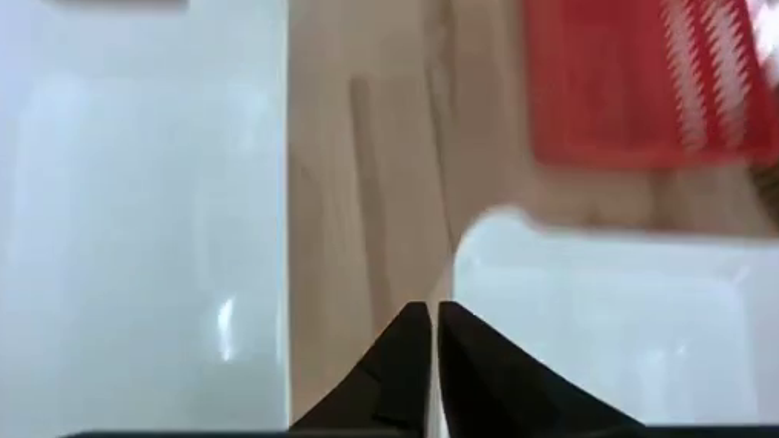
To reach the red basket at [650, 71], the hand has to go right.
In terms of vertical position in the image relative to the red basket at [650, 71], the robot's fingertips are further down.
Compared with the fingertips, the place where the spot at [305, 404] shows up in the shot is lower.
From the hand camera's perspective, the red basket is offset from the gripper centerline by 5 centimeters up.
